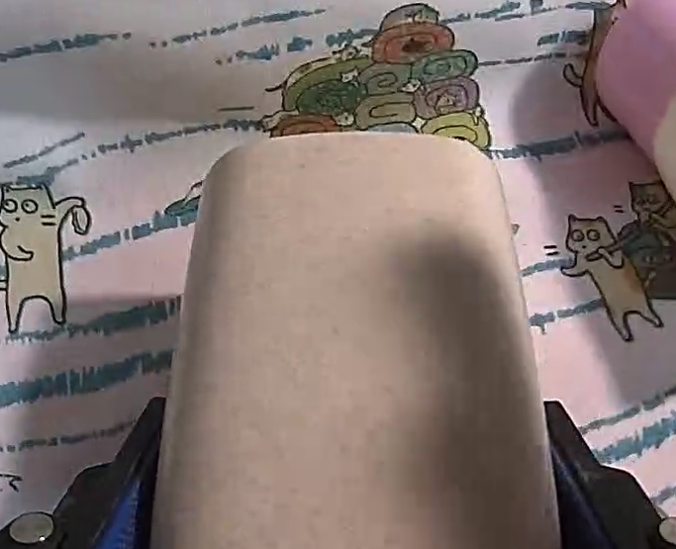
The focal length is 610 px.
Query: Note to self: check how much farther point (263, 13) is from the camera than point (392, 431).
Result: roughly 8.7 cm
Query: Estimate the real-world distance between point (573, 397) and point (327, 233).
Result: roughly 8.6 cm
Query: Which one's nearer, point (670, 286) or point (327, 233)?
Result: point (327, 233)
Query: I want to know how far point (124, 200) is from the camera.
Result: roughly 18.2 cm
